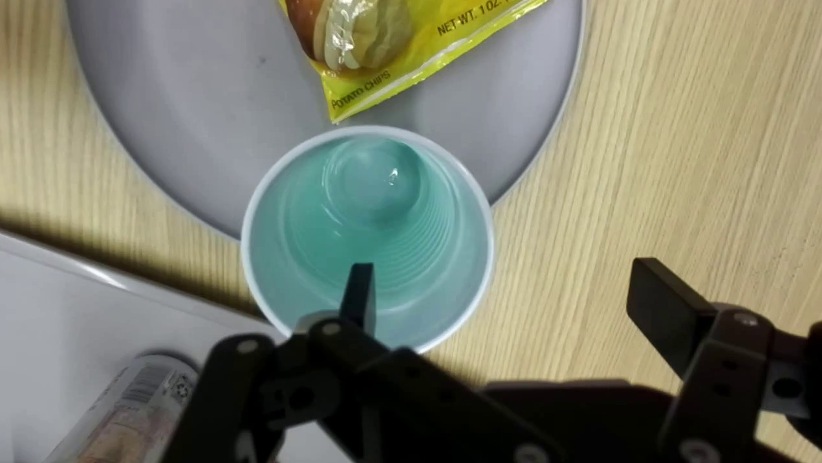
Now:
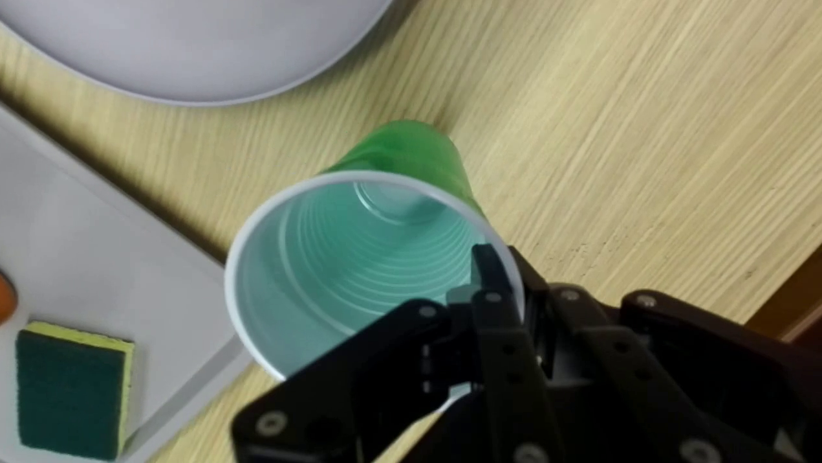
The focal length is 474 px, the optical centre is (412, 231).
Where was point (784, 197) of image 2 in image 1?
out of view
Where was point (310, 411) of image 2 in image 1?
on the gripper
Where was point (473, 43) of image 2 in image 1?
[628, 133]
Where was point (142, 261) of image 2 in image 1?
hidden
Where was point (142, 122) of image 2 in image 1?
hidden
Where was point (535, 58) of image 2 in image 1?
[688, 124]
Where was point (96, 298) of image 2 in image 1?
out of view
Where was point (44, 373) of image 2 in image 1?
out of view
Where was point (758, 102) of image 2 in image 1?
out of view
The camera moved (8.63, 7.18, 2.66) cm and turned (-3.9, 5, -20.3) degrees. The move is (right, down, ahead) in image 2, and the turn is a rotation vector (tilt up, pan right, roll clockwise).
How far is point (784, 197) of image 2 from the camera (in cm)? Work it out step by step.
Same point in image 1: out of view, so can't triangulate
Estimated depth ≈ 30.6 cm
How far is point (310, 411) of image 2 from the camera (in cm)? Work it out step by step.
Same point in image 1: it moves with the camera, so can't triangulate
Estimated depth ≈ 8.9 cm
